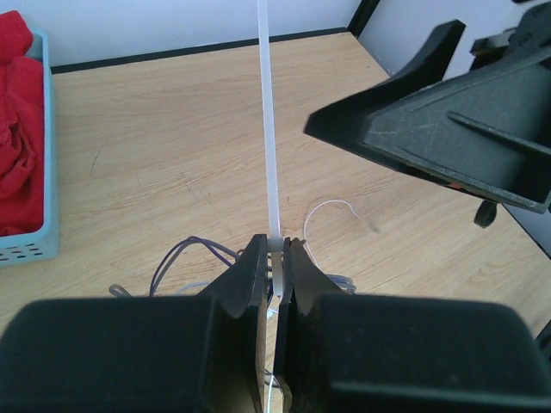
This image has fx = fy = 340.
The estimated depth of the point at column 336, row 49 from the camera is 73.9 cm.
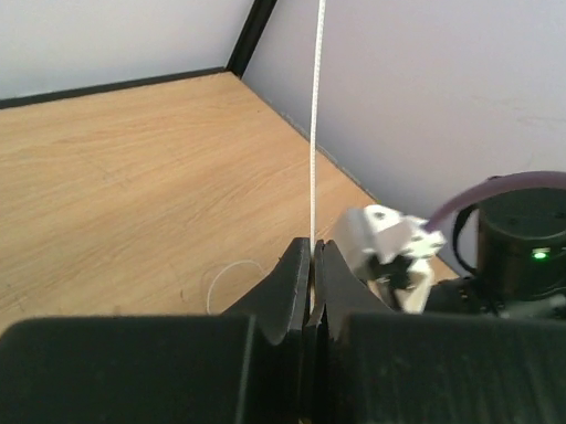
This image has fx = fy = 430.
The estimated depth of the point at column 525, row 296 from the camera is 25.9 cm.
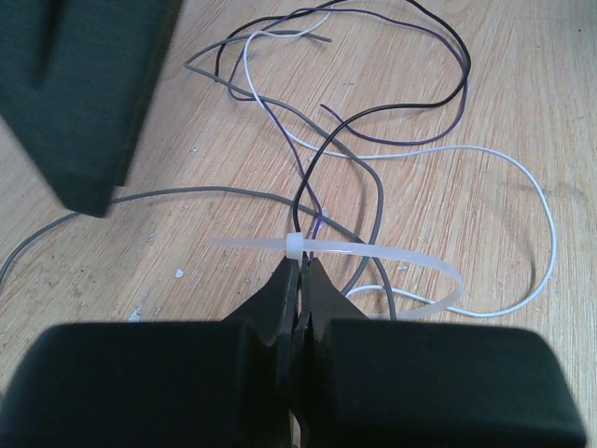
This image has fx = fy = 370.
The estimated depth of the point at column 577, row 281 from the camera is 17.2 cm.
